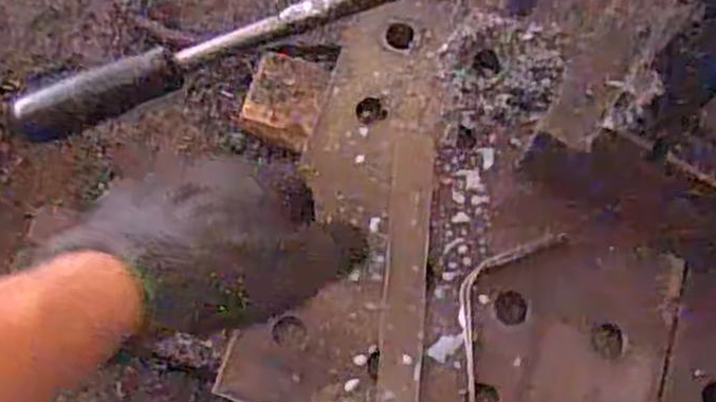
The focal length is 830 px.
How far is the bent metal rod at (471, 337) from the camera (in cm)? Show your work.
Edges: (563, 234), (467, 401)
Actual size ≈ 14.5 cm
Size in pixels = sqrt((563 - 467)^2 + (401 - 234)^2) = 193 px
Depth = focal length * actual size / size in pixels = 830 * 14.5 / 193 = 62.4 cm
